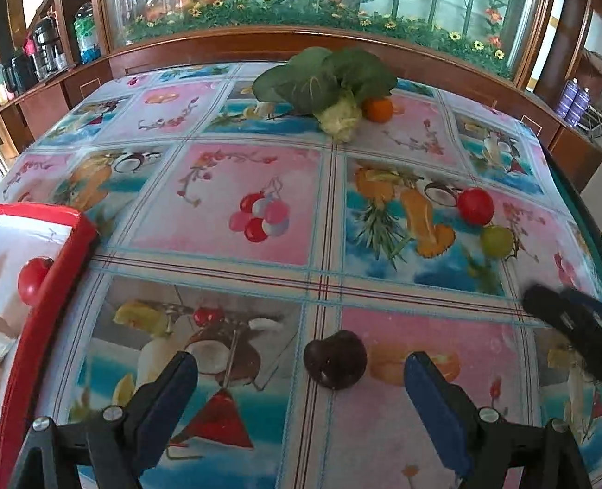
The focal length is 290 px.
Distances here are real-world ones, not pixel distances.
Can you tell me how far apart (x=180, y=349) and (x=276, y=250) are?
0.081 metres

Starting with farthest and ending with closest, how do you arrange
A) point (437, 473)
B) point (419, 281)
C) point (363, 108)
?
point (363, 108) > point (419, 281) > point (437, 473)

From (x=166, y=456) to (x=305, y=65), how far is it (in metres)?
0.322

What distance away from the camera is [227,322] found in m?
0.142

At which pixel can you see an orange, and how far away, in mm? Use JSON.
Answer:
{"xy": [378, 109], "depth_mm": 276}

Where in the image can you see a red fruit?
(33,273)

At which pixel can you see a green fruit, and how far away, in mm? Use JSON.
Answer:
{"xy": [497, 241], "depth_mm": 172}

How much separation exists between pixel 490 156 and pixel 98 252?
1.353ft

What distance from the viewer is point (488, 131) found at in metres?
0.306

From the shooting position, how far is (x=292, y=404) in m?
0.119

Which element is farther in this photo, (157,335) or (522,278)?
(522,278)

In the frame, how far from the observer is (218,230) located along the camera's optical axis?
181 millimetres

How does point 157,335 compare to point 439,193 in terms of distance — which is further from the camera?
point 439,193

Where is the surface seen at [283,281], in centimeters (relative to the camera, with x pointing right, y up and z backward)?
(-1.0, -2.1, -16.0)

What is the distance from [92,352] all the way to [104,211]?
4.64 inches

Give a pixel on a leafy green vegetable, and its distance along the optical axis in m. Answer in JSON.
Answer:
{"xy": [327, 82], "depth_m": 0.229}

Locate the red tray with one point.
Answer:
[53, 281]

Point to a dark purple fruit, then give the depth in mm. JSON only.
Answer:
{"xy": [335, 359], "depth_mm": 116}

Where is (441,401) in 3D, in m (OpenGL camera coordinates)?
(0.045, -0.048, -0.071)

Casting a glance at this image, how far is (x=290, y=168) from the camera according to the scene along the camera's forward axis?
0.225 m

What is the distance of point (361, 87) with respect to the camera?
9.91 inches

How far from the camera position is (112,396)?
4.33 inches

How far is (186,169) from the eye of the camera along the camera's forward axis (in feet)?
0.728
